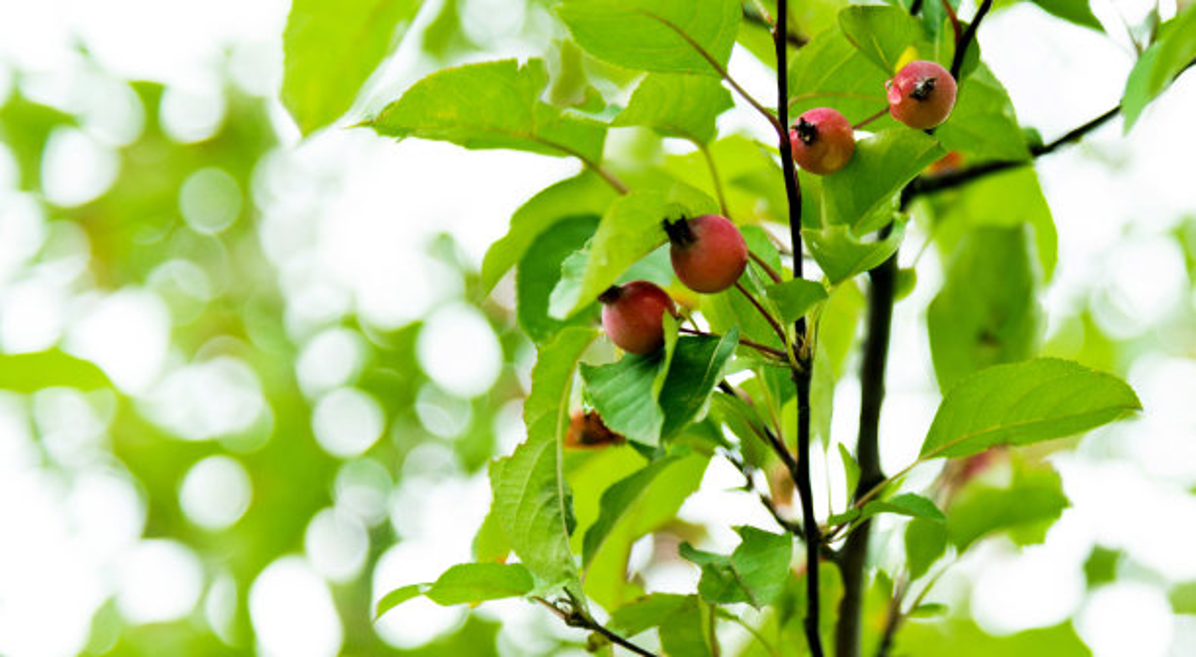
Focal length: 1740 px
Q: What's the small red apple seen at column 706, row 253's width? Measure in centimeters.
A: approximately 2.1 centimeters
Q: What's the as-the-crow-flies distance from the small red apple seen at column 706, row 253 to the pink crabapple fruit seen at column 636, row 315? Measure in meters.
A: approximately 0.025 meters
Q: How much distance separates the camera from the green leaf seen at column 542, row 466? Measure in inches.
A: approximately 17.6 inches
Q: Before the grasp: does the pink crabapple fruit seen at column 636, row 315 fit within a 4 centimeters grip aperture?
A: yes
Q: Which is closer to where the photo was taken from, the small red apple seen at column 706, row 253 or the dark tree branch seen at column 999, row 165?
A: the small red apple
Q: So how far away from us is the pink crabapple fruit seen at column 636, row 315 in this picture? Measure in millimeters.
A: approximately 405 millimeters
